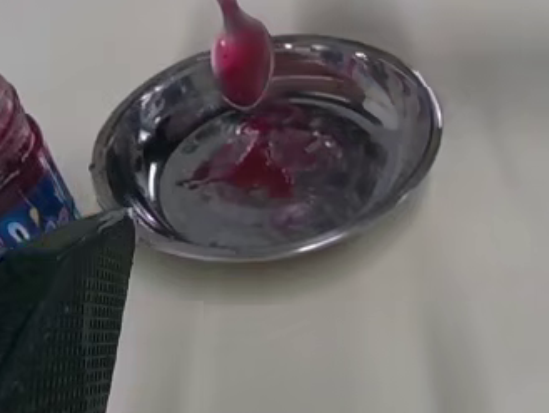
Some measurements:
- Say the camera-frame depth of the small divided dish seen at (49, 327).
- not visible
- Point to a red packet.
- not in frame
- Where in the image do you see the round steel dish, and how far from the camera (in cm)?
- (419, 126), 26.2cm
